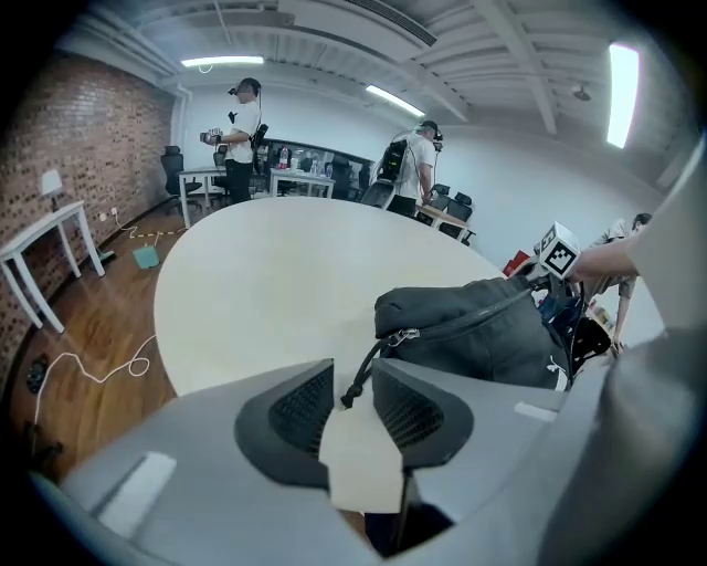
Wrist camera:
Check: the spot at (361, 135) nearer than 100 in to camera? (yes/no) No.
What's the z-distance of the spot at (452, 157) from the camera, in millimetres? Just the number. 2731
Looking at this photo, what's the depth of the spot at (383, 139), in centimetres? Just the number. 344.9
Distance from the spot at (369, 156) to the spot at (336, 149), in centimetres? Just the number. 86.9
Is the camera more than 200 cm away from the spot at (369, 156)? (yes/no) Yes.
